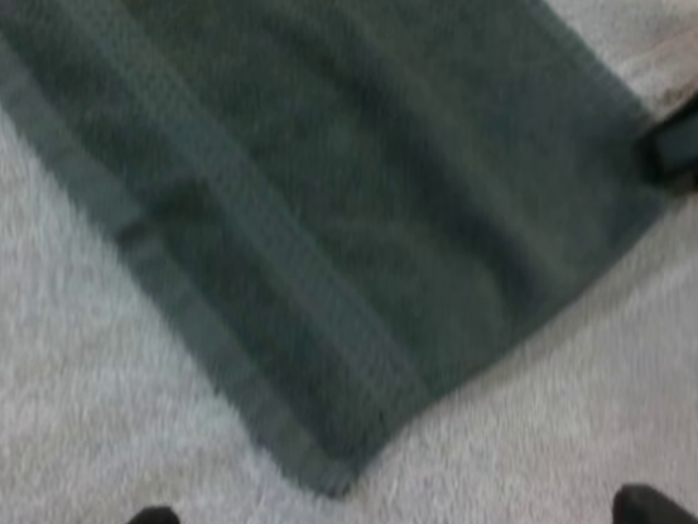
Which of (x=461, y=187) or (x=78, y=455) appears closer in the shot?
(x=78, y=455)

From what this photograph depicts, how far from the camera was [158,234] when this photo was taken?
27.6 centimetres

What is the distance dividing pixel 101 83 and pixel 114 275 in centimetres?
7.6

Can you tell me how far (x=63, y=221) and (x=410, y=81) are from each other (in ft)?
0.503

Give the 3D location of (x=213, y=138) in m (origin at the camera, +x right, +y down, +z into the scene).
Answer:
(-0.052, -0.047, 0.295)

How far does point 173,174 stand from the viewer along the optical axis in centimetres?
28.4

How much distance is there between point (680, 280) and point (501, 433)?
11.9 centimetres

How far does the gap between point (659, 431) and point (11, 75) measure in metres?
0.283

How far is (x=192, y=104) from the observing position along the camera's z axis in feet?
0.979

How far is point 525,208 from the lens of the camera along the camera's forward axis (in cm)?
32.8

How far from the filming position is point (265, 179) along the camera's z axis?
29.6 centimetres

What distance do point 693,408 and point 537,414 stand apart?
7.4 centimetres

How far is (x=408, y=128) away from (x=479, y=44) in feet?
0.219

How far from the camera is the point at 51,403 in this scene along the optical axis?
24.8 centimetres

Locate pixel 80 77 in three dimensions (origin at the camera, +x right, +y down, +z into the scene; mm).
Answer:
(-100, -69, 290)

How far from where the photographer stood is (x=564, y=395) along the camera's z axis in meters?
0.301

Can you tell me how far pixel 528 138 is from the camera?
344mm

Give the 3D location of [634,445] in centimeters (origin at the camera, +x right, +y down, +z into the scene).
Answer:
(11.2, 7.2, 30.3)

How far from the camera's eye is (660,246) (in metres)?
0.344

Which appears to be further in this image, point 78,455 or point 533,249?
point 533,249
